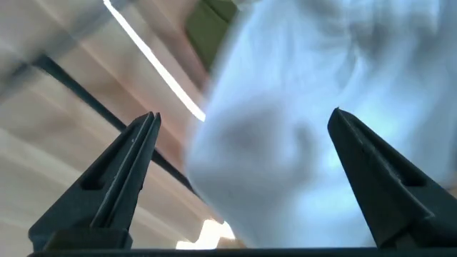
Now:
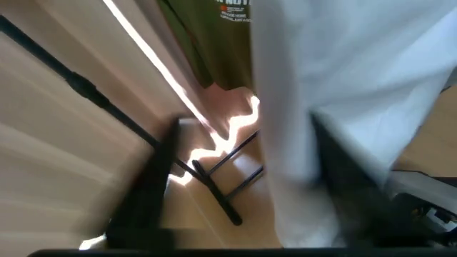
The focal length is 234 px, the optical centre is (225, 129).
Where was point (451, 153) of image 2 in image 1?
out of view
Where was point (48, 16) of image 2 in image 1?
[124, 90]
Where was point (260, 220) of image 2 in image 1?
out of view
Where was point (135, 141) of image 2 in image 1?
[182, 189]
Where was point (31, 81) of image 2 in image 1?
[107, 138]
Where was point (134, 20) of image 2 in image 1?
[187, 89]
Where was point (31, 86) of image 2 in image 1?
[106, 142]
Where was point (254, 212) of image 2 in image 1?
out of view
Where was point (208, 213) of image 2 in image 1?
out of view
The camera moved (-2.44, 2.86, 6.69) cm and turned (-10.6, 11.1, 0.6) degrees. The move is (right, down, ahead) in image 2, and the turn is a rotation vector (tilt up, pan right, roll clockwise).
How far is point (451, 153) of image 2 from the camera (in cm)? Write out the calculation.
In image 1: out of view, so can't triangulate
Depth by eye ≈ 92.4 cm
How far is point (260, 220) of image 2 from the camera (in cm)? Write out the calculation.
In image 1: out of view, so can't triangulate
Depth by eye ≈ 108.2 cm
